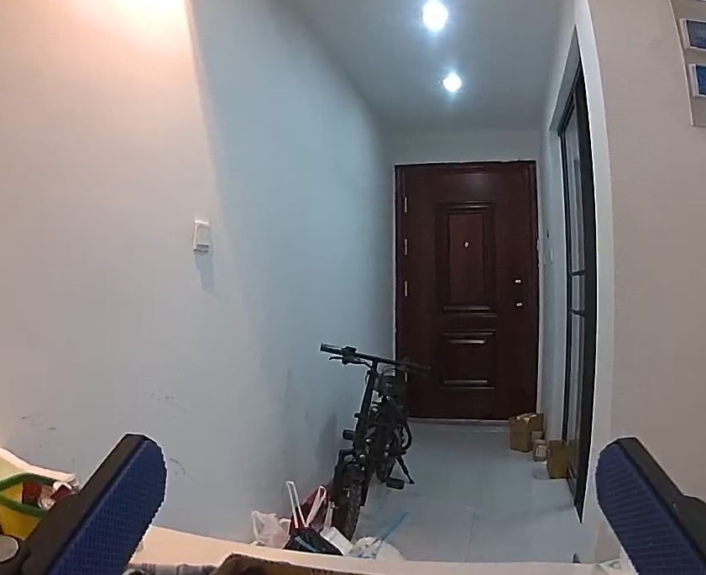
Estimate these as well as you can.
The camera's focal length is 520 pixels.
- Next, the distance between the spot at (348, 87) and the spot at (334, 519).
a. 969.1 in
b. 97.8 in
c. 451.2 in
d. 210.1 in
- b
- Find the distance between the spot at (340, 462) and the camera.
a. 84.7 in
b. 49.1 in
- a
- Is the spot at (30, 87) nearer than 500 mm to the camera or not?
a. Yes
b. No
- b
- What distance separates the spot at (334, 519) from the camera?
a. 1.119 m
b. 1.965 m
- b
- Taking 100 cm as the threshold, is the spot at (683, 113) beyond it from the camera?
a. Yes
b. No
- a
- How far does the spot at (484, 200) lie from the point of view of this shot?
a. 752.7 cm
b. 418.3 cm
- b
